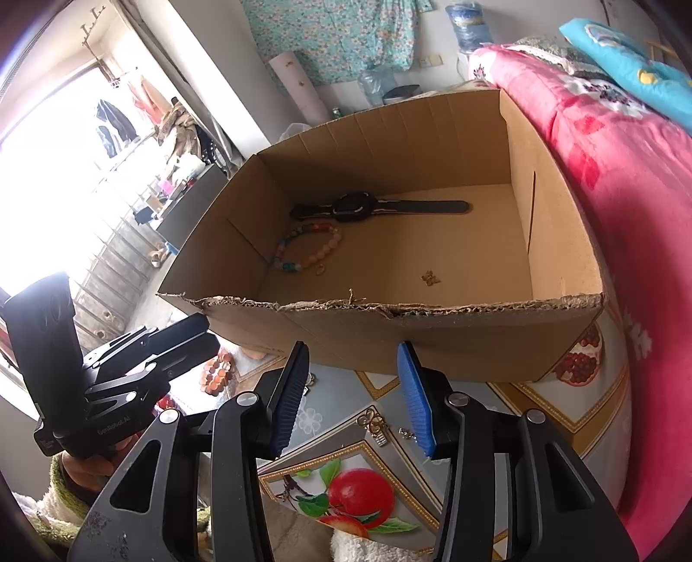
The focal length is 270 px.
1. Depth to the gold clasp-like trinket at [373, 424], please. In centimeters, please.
Along the camera's viewing axis, the gold clasp-like trinket at [373, 424] is 17.2 centimeters out.
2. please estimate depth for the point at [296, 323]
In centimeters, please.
From the lens, the point at [296, 323] is about 13.3 centimeters away.
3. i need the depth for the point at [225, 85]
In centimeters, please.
The camera sees the point at [225, 85] at a depth of 122.1 centimeters.
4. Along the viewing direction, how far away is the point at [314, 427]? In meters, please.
From the viewpoint of this photo, the point at [314, 427] is 0.189 meters away.
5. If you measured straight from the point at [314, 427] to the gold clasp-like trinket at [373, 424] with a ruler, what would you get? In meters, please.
The gold clasp-like trinket at [373, 424] lies at a distance from the point at [314, 427] of about 0.051 meters.
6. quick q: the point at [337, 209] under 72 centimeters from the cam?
Yes.
